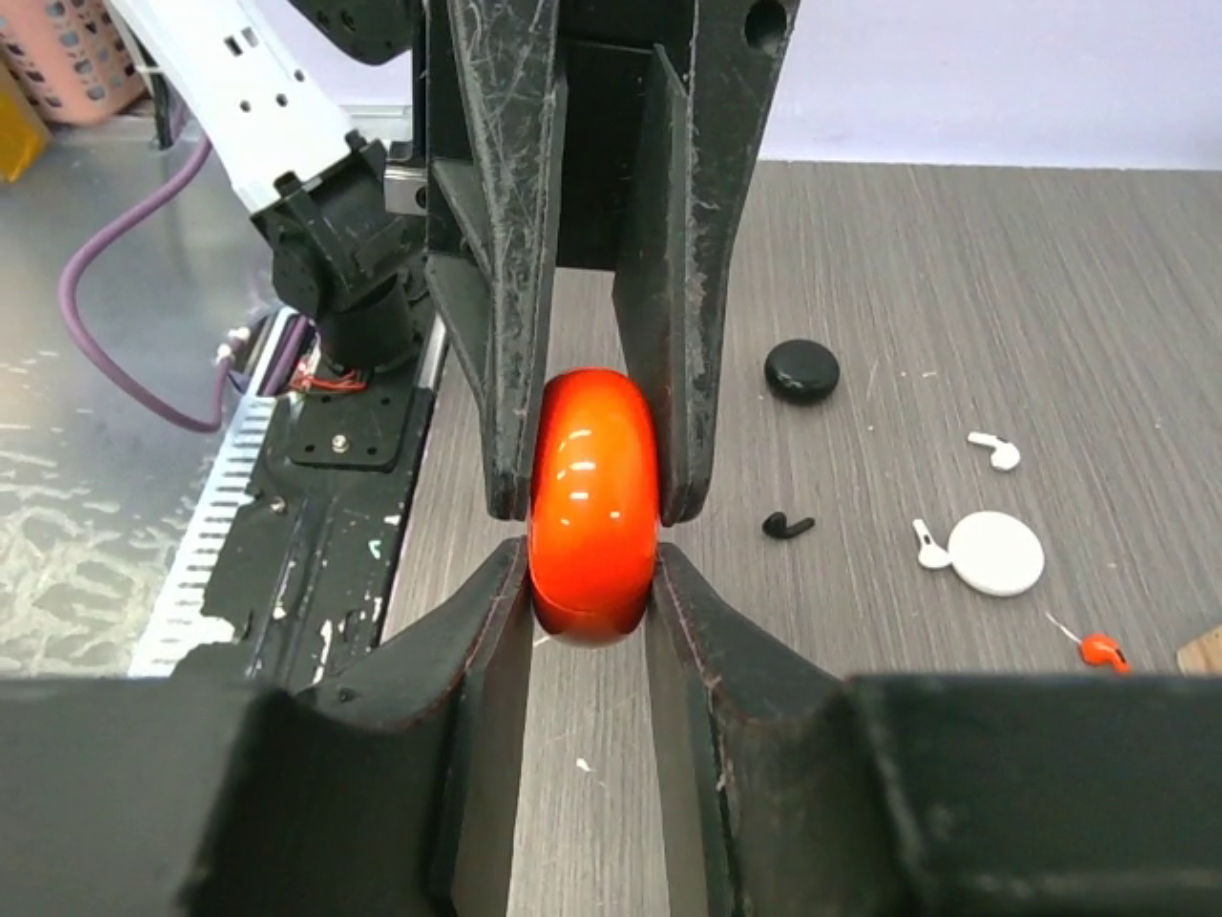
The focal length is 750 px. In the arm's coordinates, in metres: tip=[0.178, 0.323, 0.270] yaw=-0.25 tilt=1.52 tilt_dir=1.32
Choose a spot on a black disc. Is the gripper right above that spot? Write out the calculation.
Black disc: pixel (799, 367)
Going straight down, the gripper lands at: (589, 556)
Offset right in the image ≈ 0.137 m
Offset up in the image ≈ 0.269 m
Image right, in the arm's axes = (cos(yaw), sin(yaw)) = (cos(-0.25), sin(-0.25)) = (0.969, -0.247)
Image up, in the arm's axes = (-sin(yaw), cos(yaw)) = (0.247, 0.969)
Move = offset right × image right + offset up × image up = 0.137 × (0.969, -0.247) + 0.269 × (0.247, 0.969) = (0.199, 0.227) m
New position = tip + move = (0.178, 0.323) + (0.199, 0.227) = (0.377, 0.550) m
Distance to move = √(0.199² + 0.227²) = 0.302 m
Lined up (within 0.02 m)? 0.302 ≥ 0.02, so no
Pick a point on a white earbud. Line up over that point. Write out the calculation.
White earbud: pixel (1003, 459)
Going straight down, the gripper lands at: (589, 556)
Offset right in the image ≈ 0.257 m
Offset up in the image ≈ 0.205 m
Image right, in the arm's axes = (cos(yaw), sin(yaw)) = (cos(-0.25), sin(-0.25)) = (0.969, -0.247)
Image up, in the arm's axes = (-sin(yaw), cos(yaw)) = (0.247, 0.969)
Move = offset right × image right + offset up × image up = 0.257 × (0.969, -0.247) + 0.205 × (0.247, 0.969) = (0.300, 0.135) m
New position = tip + move = (0.178, 0.323) + (0.300, 0.135) = (0.478, 0.458) m
Distance to move = √(0.300² + 0.135²) = 0.329 m
Already lined up (within 0.02 m)? 0.329 ≥ 0.02, so no
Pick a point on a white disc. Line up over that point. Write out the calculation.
White disc: pixel (995, 549)
Going straight down, the gripper lands at: (589, 556)
Offset right in the image ≈ 0.228 m
Offset up in the image ≈ 0.138 m
Image right, in the arm's axes = (cos(yaw), sin(yaw)) = (cos(-0.25), sin(-0.25)) = (0.969, -0.247)
Image up, in the arm's axes = (-sin(yaw), cos(yaw)) = (0.247, 0.969)
Move = offset right × image right + offset up × image up = 0.228 × (0.969, -0.247) + 0.138 × (0.247, 0.969) = (0.255, 0.077) m
New position = tip + move = (0.178, 0.323) + (0.255, 0.077) = (0.433, 0.400) m
Distance to move = √(0.255² + 0.077²) = 0.266 m
Already lined up (within 0.02 m)? 0.266 ≥ 0.02, so no
